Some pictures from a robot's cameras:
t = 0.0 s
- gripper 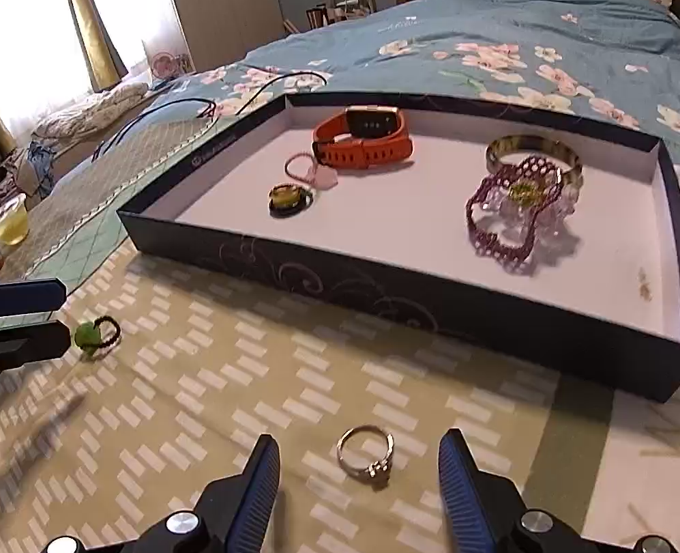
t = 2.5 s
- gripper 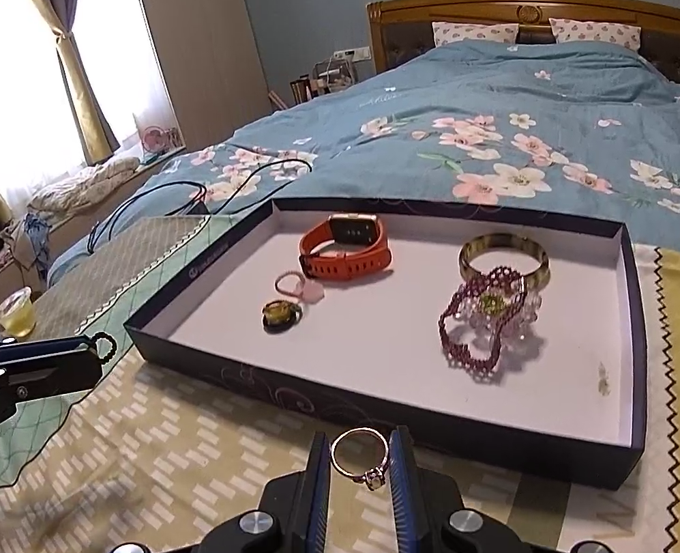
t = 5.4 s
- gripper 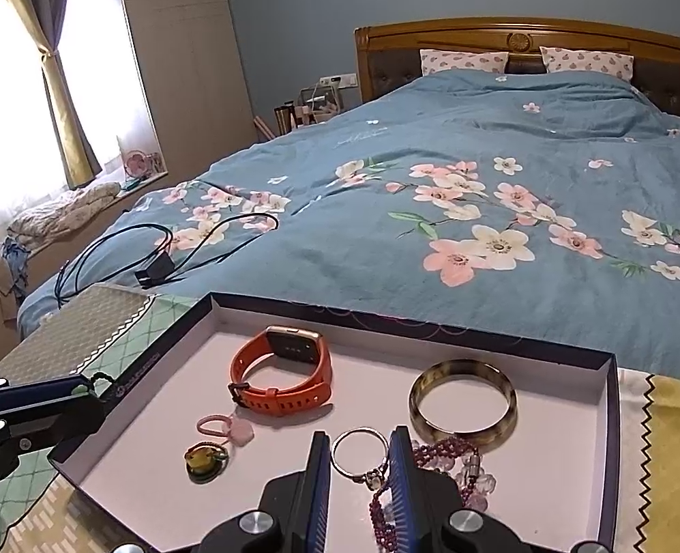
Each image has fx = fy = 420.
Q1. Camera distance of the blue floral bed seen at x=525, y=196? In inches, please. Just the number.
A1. 26.7

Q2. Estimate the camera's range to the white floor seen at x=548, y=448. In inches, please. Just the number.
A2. 7.4

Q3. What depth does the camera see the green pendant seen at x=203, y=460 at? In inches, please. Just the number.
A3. 8.3

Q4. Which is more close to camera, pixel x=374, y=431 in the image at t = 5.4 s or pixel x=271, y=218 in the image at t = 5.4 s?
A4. pixel x=374, y=431 in the image at t = 5.4 s

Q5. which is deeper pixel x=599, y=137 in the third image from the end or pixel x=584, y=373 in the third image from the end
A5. pixel x=599, y=137 in the third image from the end

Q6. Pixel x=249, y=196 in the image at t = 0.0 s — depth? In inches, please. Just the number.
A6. 10.7

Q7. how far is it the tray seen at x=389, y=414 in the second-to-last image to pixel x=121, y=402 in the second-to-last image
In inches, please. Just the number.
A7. 7.2

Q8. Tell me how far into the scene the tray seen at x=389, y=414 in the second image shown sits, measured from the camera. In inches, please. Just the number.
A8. 6.6

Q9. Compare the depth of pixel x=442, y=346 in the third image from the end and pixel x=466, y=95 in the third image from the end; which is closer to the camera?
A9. pixel x=442, y=346 in the third image from the end

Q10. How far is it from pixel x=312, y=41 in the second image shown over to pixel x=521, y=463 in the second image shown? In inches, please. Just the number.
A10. 112.7

